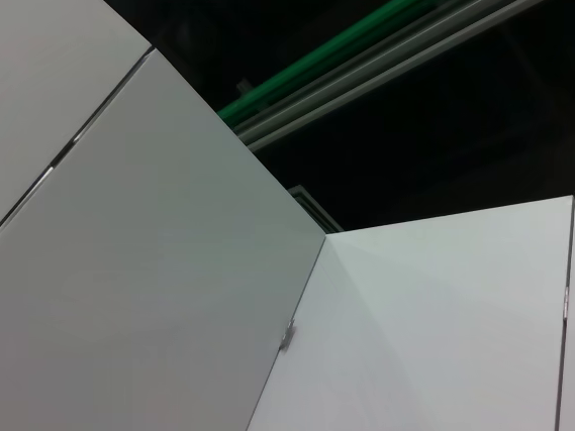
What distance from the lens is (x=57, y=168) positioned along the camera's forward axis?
0.701m

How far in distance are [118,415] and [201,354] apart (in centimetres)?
13.8

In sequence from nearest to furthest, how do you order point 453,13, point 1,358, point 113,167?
point 1,358 → point 113,167 → point 453,13

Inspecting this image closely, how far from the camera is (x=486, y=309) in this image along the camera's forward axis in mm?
758

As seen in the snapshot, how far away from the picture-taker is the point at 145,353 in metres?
0.736

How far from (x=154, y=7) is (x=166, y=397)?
7.339 ft

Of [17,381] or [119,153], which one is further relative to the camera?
[119,153]

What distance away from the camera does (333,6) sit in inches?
95.32

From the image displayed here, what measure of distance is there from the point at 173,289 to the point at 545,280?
459mm

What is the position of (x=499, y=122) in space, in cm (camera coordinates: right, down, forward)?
(85.4, -37.4, 246.8)

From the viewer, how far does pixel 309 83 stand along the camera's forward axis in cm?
245.9

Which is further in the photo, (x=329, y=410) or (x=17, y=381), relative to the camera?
(x=329, y=410)

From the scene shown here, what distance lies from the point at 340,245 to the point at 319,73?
153.3 centimetres

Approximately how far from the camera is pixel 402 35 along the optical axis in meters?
2.163

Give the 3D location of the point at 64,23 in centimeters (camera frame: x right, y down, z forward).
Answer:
(-26.8, -23.1, 74.4)

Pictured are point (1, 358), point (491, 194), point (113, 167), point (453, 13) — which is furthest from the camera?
point (491, 194)

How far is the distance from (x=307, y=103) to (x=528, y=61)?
0.838 meters

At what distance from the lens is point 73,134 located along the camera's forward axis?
2.375ft

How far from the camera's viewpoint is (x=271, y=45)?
8.572ft

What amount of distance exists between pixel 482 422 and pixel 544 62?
193.3 cm

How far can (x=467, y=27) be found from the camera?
1.989 m

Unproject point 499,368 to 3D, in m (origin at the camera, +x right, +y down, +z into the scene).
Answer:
(0.239, 0.173, 0.693)

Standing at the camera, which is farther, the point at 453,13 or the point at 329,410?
the point at 453,13
